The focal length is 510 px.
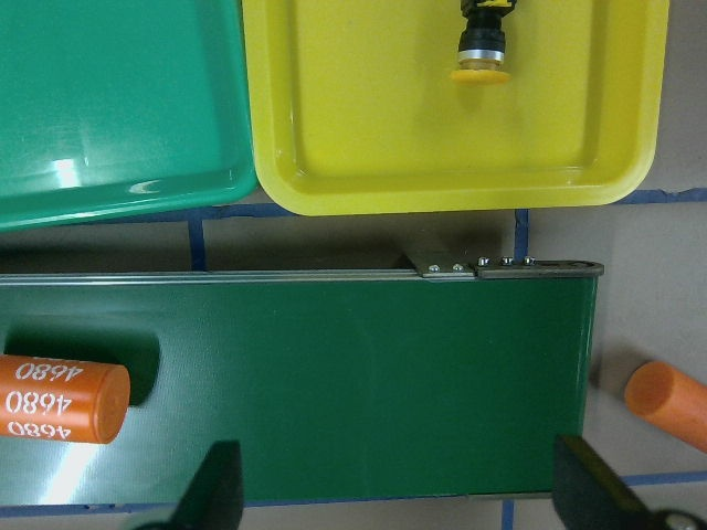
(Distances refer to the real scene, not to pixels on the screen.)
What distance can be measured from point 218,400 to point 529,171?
260mm

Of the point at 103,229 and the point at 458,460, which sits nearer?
the point at 458,460

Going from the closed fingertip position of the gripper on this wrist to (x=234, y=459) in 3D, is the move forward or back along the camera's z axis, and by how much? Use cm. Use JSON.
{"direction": "back", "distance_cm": 2.1}

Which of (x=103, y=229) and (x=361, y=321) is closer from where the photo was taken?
(x=361, y=321)

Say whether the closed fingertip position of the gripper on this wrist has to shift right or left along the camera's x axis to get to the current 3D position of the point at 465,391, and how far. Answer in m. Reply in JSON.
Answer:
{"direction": "right", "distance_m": 0.058}

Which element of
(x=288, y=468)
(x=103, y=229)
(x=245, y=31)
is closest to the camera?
(x=245, y=31)

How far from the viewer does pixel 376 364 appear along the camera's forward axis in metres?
0.32

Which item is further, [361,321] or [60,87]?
[60,87]

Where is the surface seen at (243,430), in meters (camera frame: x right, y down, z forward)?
(-0.071, 0.105, 0.327)

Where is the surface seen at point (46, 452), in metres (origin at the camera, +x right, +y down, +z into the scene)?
(-0.198, 0.120, 0.328)

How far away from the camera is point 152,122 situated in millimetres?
348

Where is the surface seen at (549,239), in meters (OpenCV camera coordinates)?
(0.142, -0.019, 0.378)

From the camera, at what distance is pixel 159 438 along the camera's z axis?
32.7cm

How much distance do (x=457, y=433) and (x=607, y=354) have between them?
151 millimetres

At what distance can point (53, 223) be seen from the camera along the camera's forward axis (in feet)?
1.11

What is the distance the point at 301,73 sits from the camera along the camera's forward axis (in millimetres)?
344

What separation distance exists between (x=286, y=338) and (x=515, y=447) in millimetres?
166

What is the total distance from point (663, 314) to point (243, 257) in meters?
0.32

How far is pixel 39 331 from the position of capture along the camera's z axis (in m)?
0.31

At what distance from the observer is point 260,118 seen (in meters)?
0.32

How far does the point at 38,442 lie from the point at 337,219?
0.24 metres

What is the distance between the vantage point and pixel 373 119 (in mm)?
353

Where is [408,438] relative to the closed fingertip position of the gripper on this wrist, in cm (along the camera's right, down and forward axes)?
(2.2, 5.5, 17.2)

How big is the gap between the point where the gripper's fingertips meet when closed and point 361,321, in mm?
156

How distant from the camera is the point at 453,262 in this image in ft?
1.13

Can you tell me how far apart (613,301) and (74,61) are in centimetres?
41.9

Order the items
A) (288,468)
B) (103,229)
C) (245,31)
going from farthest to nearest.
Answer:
1. (103,229)
2. (288,468)
3. (245,31)
